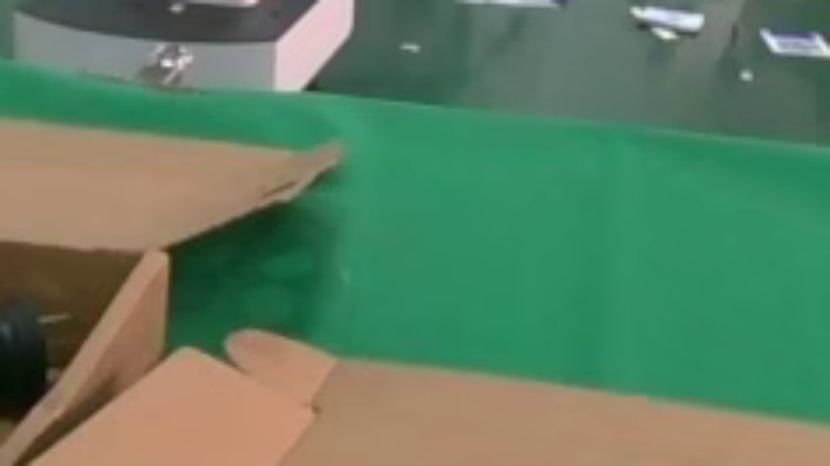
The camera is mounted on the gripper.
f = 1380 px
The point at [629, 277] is 0.0 centimetres above the table.
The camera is 26.4 centimetres above the table.
